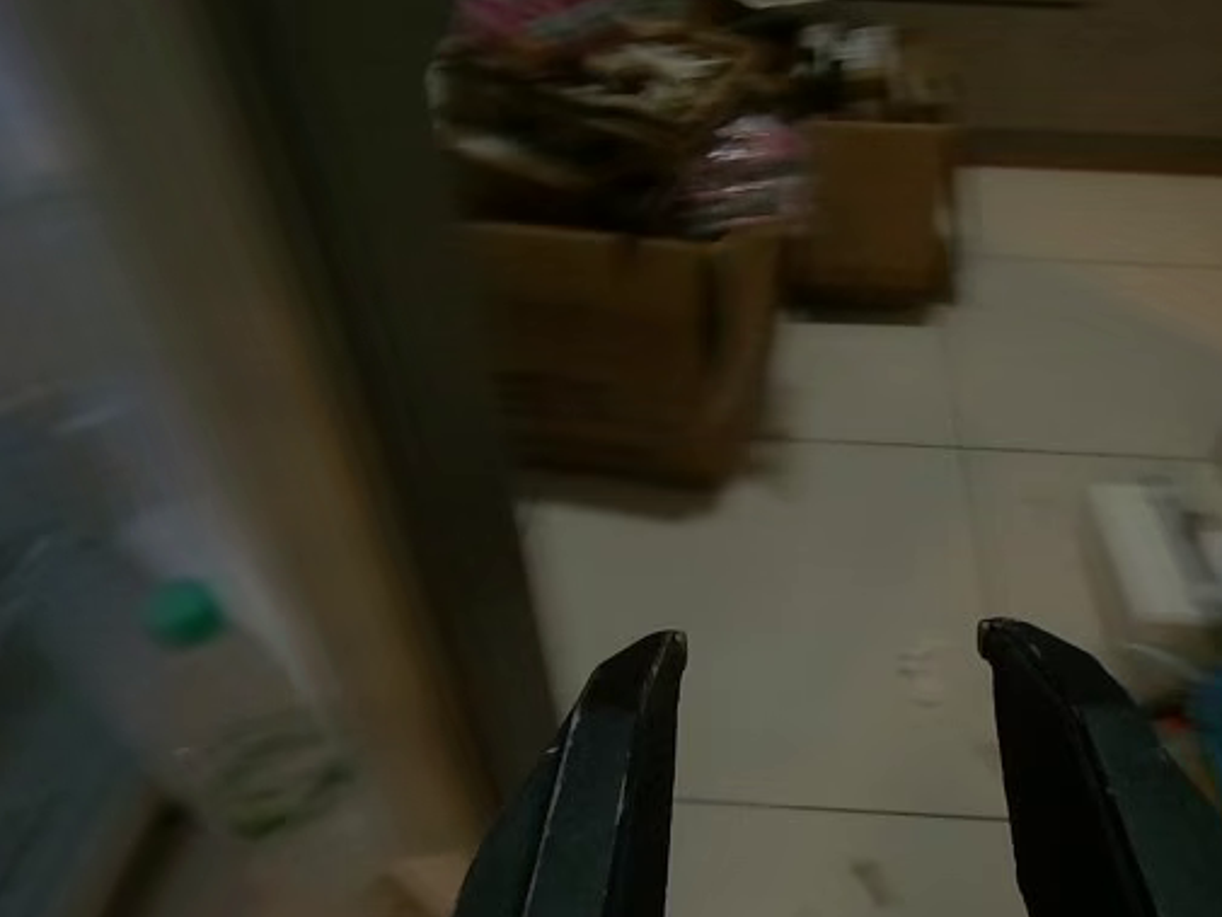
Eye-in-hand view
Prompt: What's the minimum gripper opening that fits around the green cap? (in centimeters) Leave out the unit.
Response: 3.1

